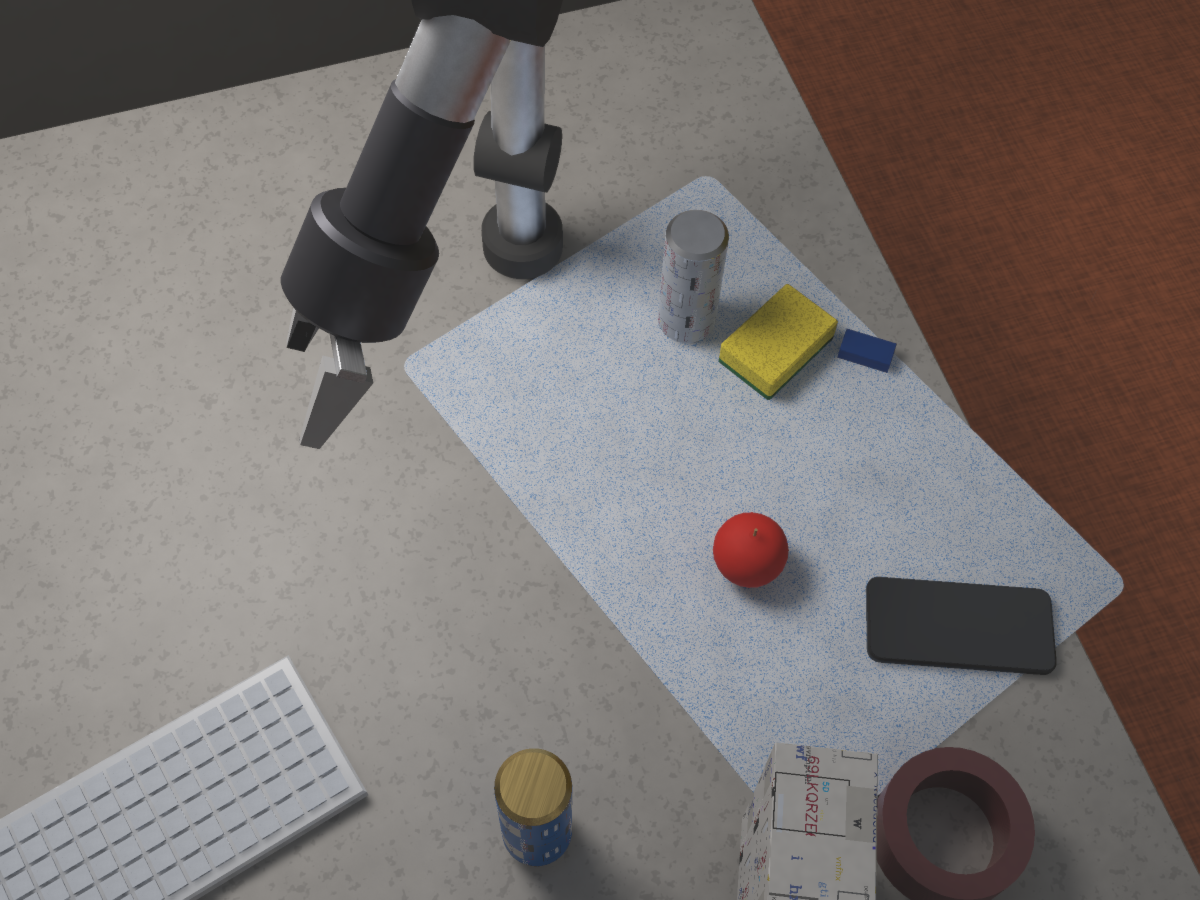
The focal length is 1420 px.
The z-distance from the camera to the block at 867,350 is 127.1 cm.
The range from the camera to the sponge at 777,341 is 125.6 cm.
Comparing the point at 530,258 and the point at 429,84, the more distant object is the point at 530,258.
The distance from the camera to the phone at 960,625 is 115.3 cm.
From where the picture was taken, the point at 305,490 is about 121.1 cm away.
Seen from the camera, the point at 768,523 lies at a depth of 114.4 cm.
